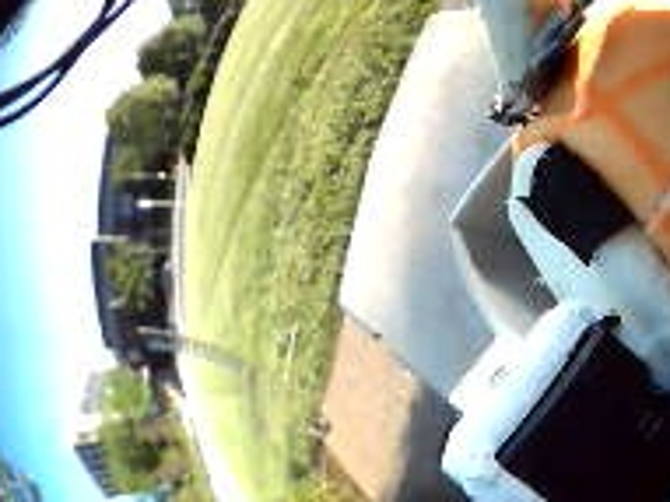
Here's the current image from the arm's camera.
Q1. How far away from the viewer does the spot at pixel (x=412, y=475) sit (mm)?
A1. 1027 millimeters.

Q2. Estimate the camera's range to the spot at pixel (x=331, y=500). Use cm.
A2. 146 centimeters.

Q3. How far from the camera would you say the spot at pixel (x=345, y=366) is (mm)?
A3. 1479 millimeters.

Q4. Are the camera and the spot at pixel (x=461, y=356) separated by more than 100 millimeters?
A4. Yes.

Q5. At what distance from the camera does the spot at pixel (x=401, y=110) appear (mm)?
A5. 416 millimeters.

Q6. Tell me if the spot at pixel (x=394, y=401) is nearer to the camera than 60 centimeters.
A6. No.

